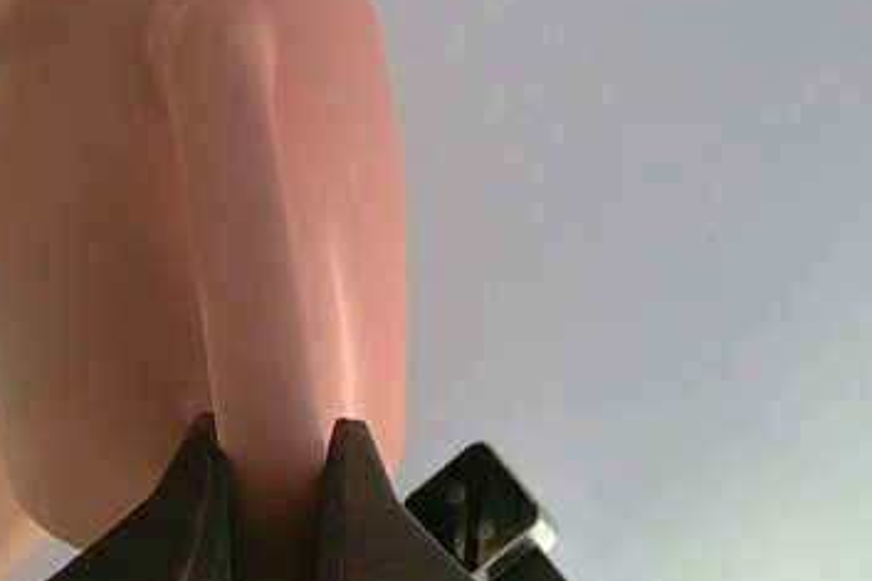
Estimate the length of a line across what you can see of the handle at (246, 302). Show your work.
Actual span ≈ 1.3 cm
Endpoints: (200, 310), (302, 294)
Apparent span = √((302 − 200)² + (310 − 294)²) = 103 px
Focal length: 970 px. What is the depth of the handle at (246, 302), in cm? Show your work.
Depth = focal length × actual span ÷ apparent span = 970 × 1.3 ÷ 103 = 12.2 cm
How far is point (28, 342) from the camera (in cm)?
14.9
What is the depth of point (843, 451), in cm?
80.5
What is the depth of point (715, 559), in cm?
92.5
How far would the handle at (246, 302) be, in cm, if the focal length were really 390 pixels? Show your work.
Depth = focal length × actual span ÷ apparent span = 390 × 1.3 ÷ 103 = 4.9 cm
